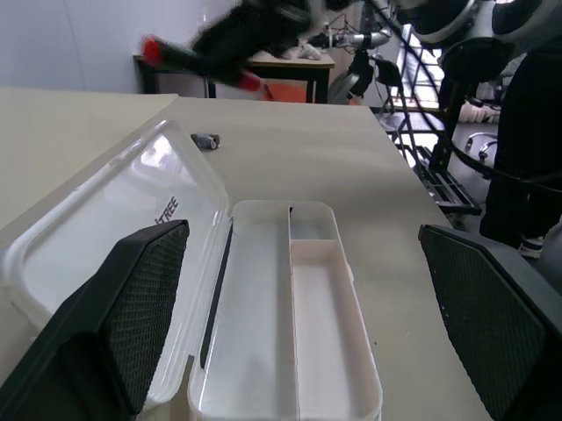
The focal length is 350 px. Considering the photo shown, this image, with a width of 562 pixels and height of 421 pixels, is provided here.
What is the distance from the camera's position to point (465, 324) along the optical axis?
0.255 feet

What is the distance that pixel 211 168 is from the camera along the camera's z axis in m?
0.291

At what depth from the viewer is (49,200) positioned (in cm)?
33.6

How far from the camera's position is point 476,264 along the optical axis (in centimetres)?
7.5

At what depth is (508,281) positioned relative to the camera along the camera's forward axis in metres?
0.065

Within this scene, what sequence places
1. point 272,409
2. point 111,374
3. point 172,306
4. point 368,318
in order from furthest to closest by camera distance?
1. point 368,318
2. point 272,409
3. point 172,306
4. point 111,374

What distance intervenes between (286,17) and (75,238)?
0.717 feet

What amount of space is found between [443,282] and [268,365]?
0.129 metres

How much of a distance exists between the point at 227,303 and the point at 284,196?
16.2 cm

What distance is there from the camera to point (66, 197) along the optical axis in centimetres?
15.2

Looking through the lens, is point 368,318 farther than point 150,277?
Yes

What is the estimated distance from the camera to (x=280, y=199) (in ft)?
1.175

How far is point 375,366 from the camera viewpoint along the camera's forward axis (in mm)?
194

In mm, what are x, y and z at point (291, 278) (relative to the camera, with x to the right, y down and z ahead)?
(7, 49, 251)

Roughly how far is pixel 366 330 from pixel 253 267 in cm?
9.1

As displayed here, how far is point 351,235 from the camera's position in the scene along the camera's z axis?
0.306 meters

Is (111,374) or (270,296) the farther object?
(270,296)

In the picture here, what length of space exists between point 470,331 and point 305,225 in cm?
23.8

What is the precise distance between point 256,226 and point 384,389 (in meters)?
0.166

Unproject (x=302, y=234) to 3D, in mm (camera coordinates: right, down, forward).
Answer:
(19, 20, 301)

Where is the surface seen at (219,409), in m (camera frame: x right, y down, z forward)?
(-0.029, 0.095, 0.164)

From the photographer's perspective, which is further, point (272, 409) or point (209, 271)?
point (209, 271)

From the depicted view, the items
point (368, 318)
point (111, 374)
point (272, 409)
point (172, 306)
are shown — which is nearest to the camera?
point (111, 374)
